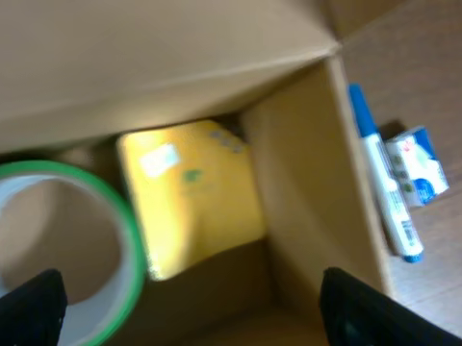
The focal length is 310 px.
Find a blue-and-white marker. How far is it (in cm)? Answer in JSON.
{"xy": [398, 222], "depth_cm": 22.3}
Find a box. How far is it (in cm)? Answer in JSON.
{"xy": [418, 167], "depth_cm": 22.5}
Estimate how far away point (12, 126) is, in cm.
9.9
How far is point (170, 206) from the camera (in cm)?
17.9
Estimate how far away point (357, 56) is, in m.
0.235
